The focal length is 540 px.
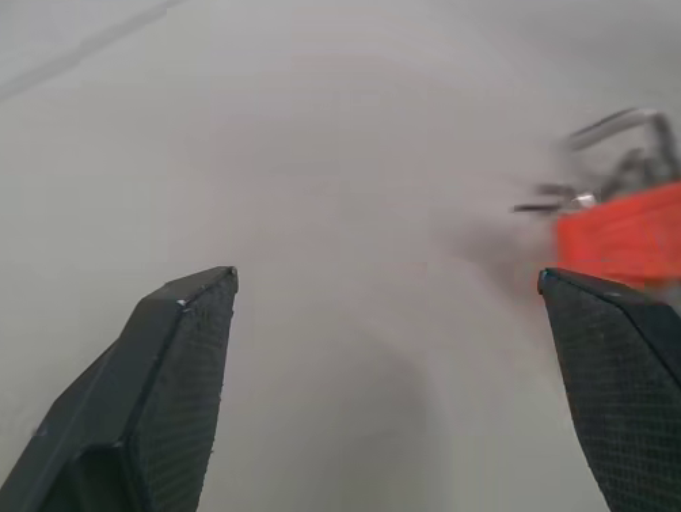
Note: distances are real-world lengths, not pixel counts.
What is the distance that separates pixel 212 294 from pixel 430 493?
5.8 cm

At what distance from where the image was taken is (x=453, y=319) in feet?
0.428

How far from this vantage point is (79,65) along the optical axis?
17.2 centimetres

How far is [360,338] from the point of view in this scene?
125 millimetres

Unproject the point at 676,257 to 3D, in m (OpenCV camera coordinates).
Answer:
(0.077, 0.000, 0.122)

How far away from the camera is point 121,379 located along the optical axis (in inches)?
2.52

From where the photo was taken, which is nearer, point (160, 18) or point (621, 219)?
point (621, 219)

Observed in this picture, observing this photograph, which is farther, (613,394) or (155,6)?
(155,6)

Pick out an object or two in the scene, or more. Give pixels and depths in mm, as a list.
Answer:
- holder (646, 230): 126 mm

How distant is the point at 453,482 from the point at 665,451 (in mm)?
49

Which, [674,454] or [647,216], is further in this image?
[647,216]

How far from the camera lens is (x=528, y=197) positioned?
15.2cm

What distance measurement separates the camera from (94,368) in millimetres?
67

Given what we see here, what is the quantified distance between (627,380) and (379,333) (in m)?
0.062

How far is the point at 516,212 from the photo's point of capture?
0.490 ft

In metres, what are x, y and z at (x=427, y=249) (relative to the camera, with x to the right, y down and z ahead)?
(0.023, -0.002, 0.141)

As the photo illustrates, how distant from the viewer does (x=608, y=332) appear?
78 mm

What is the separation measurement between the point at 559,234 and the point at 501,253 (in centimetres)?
1.6
